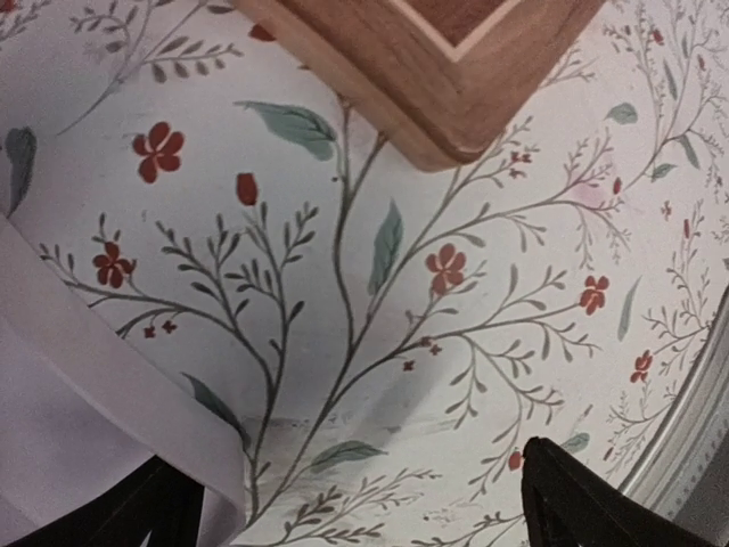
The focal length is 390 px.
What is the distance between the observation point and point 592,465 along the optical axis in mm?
159

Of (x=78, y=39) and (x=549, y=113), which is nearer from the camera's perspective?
(x=78, y=39)

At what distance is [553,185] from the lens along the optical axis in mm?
131

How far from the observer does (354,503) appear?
126mm

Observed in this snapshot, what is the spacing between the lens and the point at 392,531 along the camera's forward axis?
0.432 feet

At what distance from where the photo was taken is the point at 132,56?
0.09 metres

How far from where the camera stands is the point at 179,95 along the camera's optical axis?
0.10 m

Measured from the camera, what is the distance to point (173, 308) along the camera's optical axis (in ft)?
0.34

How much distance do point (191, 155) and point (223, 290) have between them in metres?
0.04

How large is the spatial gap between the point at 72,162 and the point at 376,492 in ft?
0.49

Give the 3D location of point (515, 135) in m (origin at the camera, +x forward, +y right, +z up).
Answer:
(0.125, 0.055, 0.047)

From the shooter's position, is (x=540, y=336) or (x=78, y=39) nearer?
(x=78, y=39)

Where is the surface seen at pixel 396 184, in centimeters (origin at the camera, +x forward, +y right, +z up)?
(11.6, 1.1, 2.6)

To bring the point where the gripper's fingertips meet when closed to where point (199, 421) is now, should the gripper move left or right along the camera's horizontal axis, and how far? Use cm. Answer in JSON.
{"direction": "left", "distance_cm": 4.8}

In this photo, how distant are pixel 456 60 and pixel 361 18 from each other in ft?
0.09

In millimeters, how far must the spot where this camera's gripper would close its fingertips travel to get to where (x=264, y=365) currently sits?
41

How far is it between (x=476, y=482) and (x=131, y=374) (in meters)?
0.13

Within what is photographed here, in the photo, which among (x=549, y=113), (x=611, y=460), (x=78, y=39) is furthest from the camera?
(x=611, y=460)

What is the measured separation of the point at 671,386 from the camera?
171 mm

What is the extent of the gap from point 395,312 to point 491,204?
4.9 cm

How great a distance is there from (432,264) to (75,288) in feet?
0.37

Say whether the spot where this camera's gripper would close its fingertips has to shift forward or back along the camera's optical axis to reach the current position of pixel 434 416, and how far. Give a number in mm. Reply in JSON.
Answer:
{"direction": "forward", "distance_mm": 35}

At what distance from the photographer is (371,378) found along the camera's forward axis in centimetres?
12.1

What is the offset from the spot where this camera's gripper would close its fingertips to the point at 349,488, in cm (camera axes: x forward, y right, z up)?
(3.0, -0.5, -2.7)

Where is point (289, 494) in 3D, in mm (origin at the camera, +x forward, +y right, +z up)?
(119, -25, -79)

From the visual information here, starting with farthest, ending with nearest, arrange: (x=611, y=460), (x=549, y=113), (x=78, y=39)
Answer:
1. (x=611, y=460)
2. (x=549, y=113)
3. (x=78, y=39)
